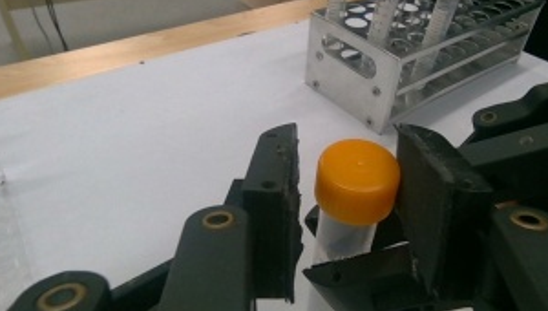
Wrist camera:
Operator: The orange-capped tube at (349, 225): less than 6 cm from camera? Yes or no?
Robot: no
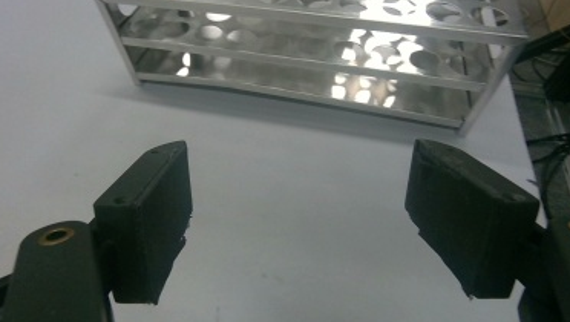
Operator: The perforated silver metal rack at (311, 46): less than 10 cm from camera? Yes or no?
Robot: no
